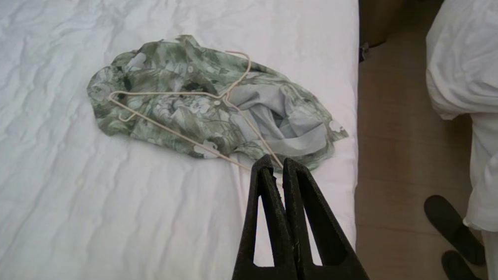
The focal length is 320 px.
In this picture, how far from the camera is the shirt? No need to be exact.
The estimated depth of the shirt from the camera is 617mm.
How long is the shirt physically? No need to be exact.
A ruler laid along the shirt would read about 534mm.
